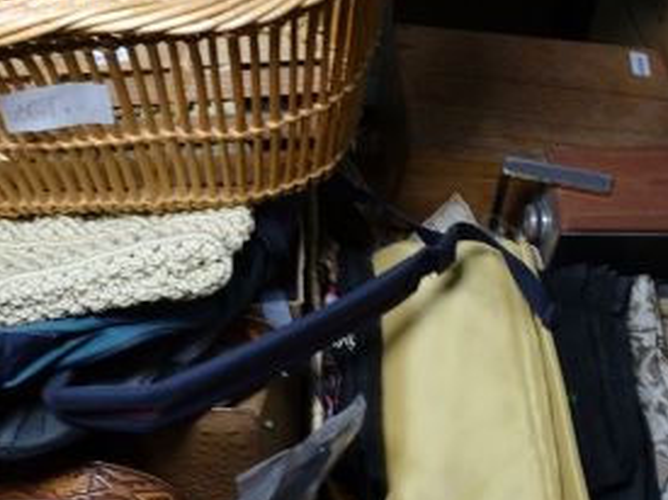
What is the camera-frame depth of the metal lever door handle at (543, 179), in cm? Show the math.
Opposite edges: (488, 223), (613, 177)
Real span across the view ~ 15.6 cm
Span in pixels = sqrt((613 - 488)**2 + (223 - 177)**2) = 133 px
Focal length ~ 880 px
Depth = focal length * real span / span in pixels = 880 * 15.6 / 133 = 103.2 cm
